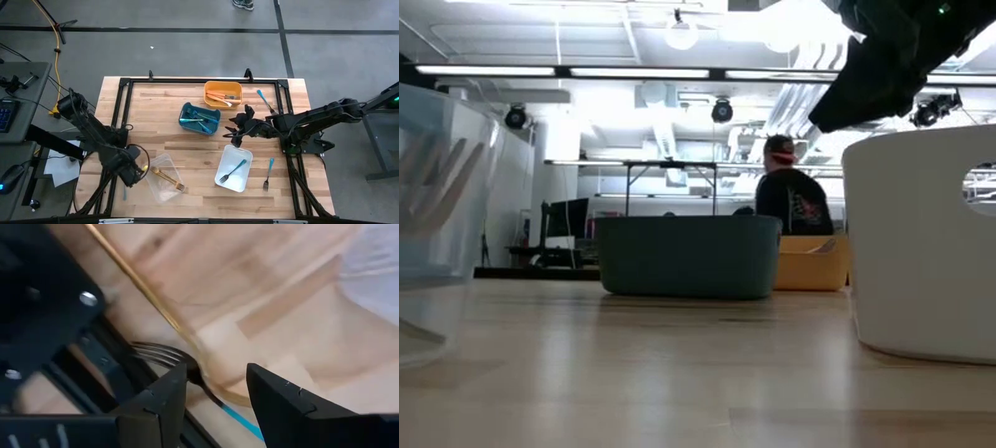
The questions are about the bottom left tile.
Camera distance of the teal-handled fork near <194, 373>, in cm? About 17.0cm.
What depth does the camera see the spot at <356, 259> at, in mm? 130mm from the camera.
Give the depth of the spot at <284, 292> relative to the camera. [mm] Looks like 142mm.
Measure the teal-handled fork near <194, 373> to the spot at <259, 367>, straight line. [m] approx 0.080m
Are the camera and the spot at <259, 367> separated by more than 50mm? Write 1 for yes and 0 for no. 1
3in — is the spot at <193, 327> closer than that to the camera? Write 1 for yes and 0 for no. 0
